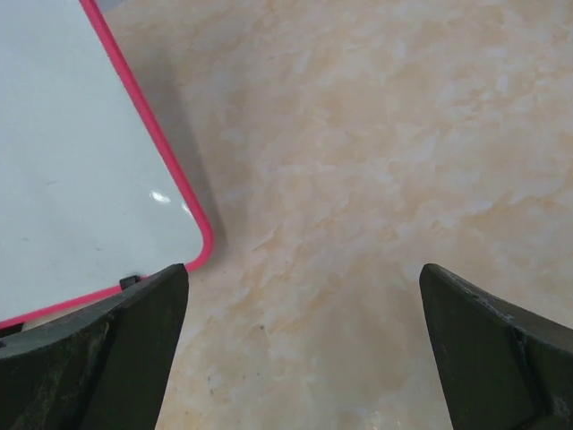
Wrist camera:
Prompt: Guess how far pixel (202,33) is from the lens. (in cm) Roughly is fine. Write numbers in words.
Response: forty-one centimetres

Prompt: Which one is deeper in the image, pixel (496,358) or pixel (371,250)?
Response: pixel (371,250)

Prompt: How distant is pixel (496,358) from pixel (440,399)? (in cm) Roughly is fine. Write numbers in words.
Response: fourteen centimetres

